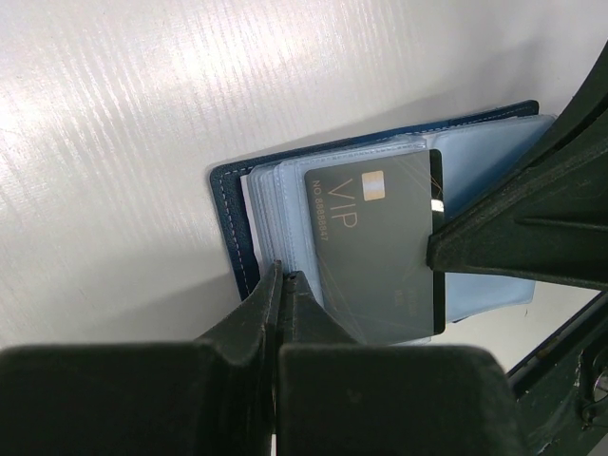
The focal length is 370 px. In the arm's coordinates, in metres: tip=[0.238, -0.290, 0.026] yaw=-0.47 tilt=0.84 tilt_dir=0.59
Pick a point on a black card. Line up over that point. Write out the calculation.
Black card: at (376, 209)
Spot straight below the gripper: (278, 272)
Offset right in the image: about 0.032 m
Offset up in the image: about 0.028 m
Image right, in the arm's axes = (cos(yaw), sin(yaw)) = (cos(-0.47), sin(-0.47)) = (0.892, -0.453)
Image up, in the arm's axes = (-sin(yaw), cos(yaw)) = (0.453, 0.892)
Move = offset right * image right + offset up * image up = 0.032 * (0.892, -0.453) + 0.028 * (0.453, 0.892) = (0.041, 0.010) m
Goal = tip + move = (0.238, -0.290) + (0.041, 0.010) = (0.279, -0.280) m
Distance to move = sqrt(0.041^2 + 0.010^2) = 0.042 m
Already lined up (within 0.02 m)? 0.042 >= 0.02, so no
